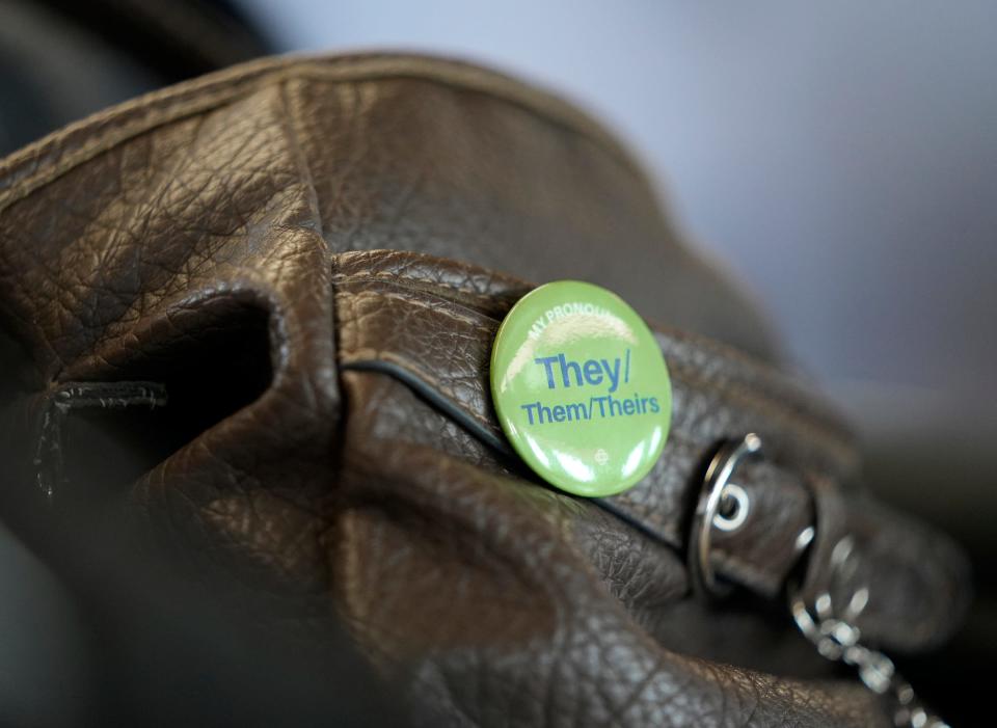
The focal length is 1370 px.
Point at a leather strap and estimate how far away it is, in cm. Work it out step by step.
Pixel: (697, 433)
Endpoints: (333, 272), (962, 594)
Size in pixels = √((962 − 333)² + (594 − 272)²) = 707 px
Real size ≈ 12.7 cm
Distance = focal length × real size / size in pixels = 1370 × 12.7 / 707 = 24.6 cm
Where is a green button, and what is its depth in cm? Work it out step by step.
Pixel: (581, 388)
Endpoints: (545, 285), (618, 492)
Size in pixels = √((618 − 545)² + (492 − 285)²) = 219 px
Real size ≈ 3.6 cm
Distance = focal length × real size / size in pixels = 1370 × 3.6 / 219 = 22.5 cm
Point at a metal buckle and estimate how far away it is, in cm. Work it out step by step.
Pixel: (716, 513)
Endpoints: (699, 590), (747, 434)
Size in pixels = √((747 − 699)² + (590 − 434)²) = 163 px
Real size ≈ 2.9 cm
Distance = focal length × real size / size in pixels = 1370 × 2.9 / 163 = 24.4 cm
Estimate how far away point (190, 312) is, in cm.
21.0
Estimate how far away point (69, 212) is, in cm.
23.0
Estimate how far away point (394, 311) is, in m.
0.211
